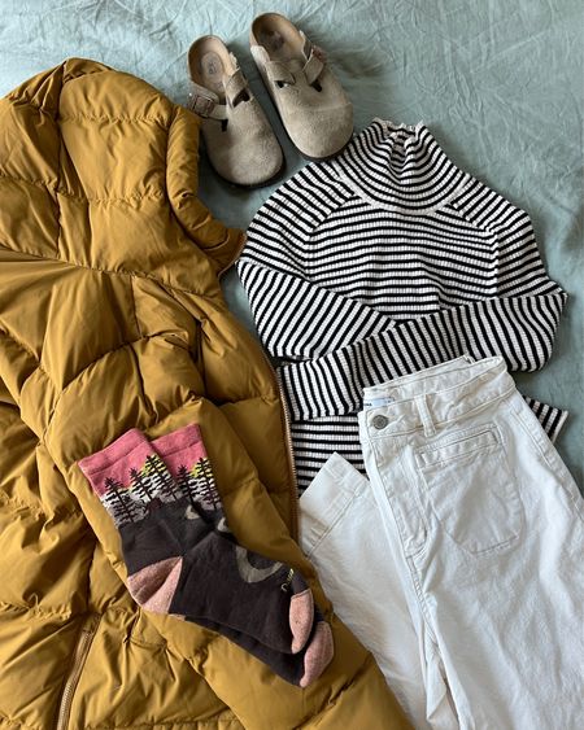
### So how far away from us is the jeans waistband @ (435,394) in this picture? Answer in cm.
146 cm.

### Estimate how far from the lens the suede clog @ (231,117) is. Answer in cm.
162 cm.

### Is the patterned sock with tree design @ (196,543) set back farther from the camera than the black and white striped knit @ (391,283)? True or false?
False.

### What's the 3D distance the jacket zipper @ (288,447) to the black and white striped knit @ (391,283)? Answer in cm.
28 cm.

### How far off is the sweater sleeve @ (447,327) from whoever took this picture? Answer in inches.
60 in.

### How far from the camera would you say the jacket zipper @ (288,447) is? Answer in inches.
58 in.

